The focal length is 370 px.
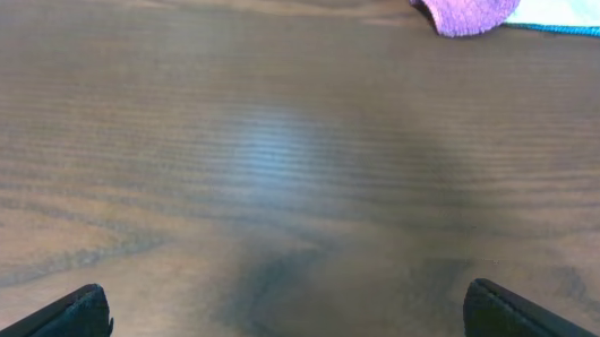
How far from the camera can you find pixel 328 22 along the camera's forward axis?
0.281m

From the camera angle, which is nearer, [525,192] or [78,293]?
[78,293]

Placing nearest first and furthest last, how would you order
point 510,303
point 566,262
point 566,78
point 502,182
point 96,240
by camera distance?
point 510,303
point 96,240
point 566,262
point 502,182
point 566,78

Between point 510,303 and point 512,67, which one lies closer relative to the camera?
point 510,303

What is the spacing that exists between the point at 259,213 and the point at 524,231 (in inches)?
5.82

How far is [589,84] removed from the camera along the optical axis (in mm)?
274

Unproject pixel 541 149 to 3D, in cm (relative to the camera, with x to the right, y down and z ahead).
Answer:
(15.2, -1.2, 24.0)

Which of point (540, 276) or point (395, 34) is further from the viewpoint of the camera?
point (395, 34)

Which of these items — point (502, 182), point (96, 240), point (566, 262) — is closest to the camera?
point (96, 240)

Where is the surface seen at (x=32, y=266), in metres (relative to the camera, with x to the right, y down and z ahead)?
(-0.133, 0.049, 0.172)

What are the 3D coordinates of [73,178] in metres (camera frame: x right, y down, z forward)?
(-0.127, 0.005, 0.197)

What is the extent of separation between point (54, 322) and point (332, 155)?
6.64 inches

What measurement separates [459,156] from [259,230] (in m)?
0.130

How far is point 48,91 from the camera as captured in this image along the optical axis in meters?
0.225

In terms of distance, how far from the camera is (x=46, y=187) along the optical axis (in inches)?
7.60

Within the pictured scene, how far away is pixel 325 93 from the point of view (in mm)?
245

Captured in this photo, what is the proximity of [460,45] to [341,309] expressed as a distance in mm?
215

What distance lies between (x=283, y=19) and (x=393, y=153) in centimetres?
13.4

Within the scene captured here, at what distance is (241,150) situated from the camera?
21.7 cm

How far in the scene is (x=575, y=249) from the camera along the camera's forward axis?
0.683ft

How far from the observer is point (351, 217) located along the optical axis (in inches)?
7.99

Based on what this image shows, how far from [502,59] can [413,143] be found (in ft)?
0.365

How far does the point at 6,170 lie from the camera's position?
0.195 m
